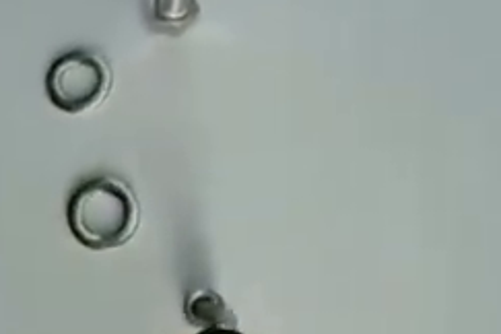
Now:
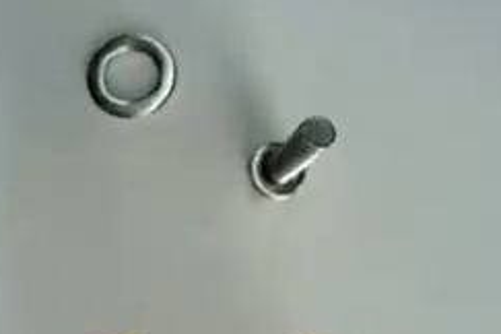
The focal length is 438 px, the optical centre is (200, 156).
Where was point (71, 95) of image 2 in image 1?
[51, 222]
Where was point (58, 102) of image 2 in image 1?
[40, 227]
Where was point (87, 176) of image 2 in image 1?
[61, 291]
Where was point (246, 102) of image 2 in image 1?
[191, 248]
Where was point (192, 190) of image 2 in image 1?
[140, 313]
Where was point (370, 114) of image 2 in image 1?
[290, 265]
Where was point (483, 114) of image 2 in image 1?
[393, 266]
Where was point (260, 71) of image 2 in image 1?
[206, 223]
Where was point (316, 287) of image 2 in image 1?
out of view
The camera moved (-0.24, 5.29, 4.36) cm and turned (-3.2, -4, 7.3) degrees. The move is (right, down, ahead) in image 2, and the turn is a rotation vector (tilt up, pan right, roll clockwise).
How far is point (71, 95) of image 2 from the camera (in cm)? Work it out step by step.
In image 1: (51, 222)
Lens distortion: too large to triangulate
Estimated depth ≈ 16.4 cm
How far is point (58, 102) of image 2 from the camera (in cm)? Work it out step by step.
In image 1: (40, 227)
Lens distortion: too large to triangulate
Estimated depth ≈ 16.4 cm
